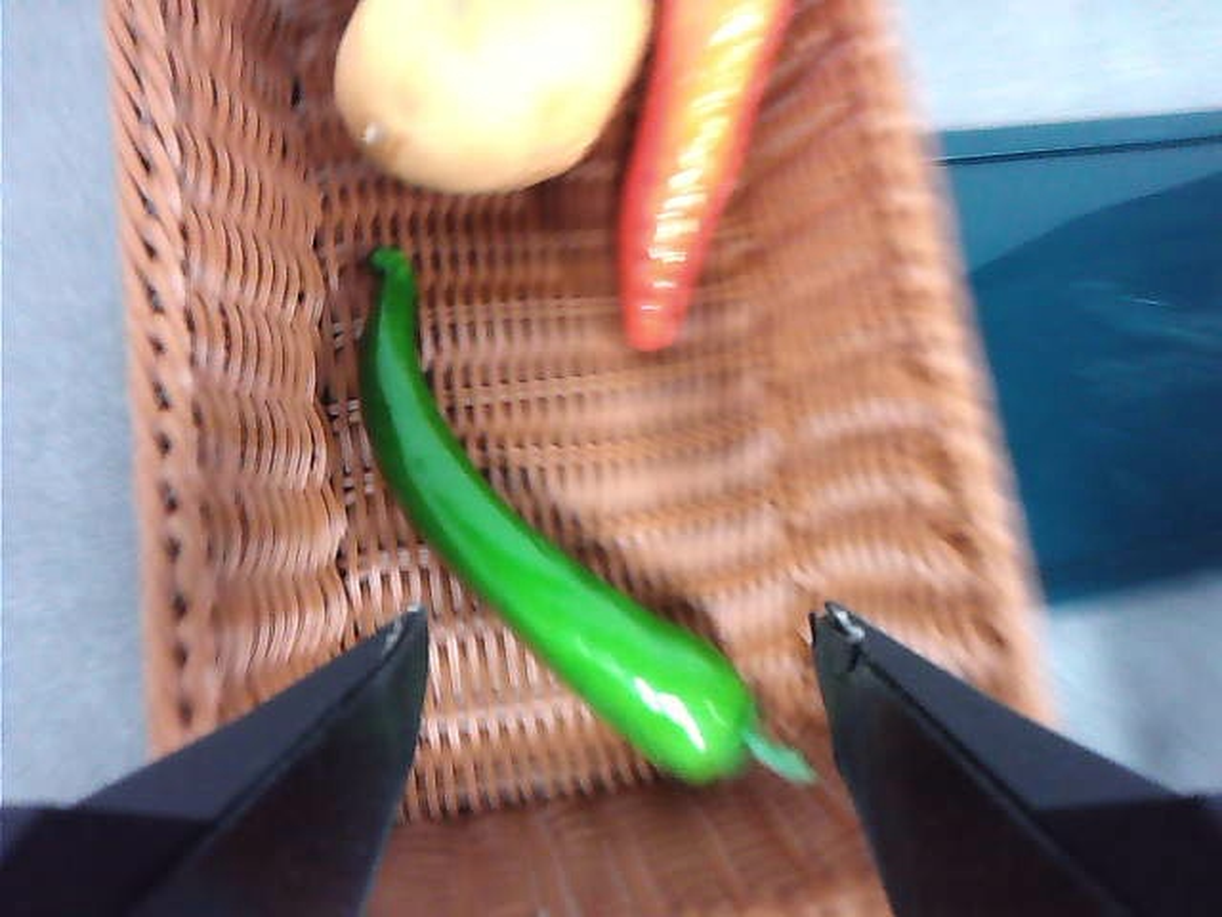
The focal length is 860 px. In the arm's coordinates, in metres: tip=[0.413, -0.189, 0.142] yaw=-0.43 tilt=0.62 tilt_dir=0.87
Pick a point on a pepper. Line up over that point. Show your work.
Pepper: at (524, 564)
Where the gripper would land: (560, 649)
Error right in the picture ~ -0.009 m
Error up in the picture ~ 0.021 m
Picture right, in the arm's axes = (cos(yaw), sin(yaw)) = (cos(-0.43), sin(-0.43)) = (0.909, -0.417)
Picture up, in the arm's axes = (-sin(yaw), cos(yaw)) = (0.417, 0.909)
Move = error right * picture right + error up * picture up = -0.009 * (0.909, -0.417) + 0.021 * (0.417, 0.909) = (0.001, 0.023) m
New position = tip + move = (0.413, -0.189) + (0.001, 0.023) = (0.414, -0.166) m
Distance to move = sqrt(0.001**2 + 0.023**2) = 0.023 m
Already lined up (within 0.02 m)? 0.023 >= 0.02, so no
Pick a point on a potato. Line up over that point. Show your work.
Potato: at (489, 88)
Where the gripper would land: (560, 649)
Error right in the picture ~ -0.022 m
Error up in the picture ~ 0.142 m
Picture right, in the arm's axes = (cos(yaw), sin(yaw)) = (cos(-0.43), sin(-0.43)) = (0.909, -0.417)
Picture up, in the arm's axes = (-sin(yaw), cos(yaw)) = (0.417, 0.909)
Move = error right * picture right + error up * picture up = -0.022 * (0.909, -0.417) + 0.142 * (0.417, 0.909) = (0.039, 0.138) m
New position = tip + move = (0.413, -0.189) + (0.039, 0.138) = (0.452, -0.051) m
Distance to move = sqrt(0.039**2 + 0.138**2) = 0.143 m
Already lined up (within 0.02 m)? 0.143 >= 0.02, so no
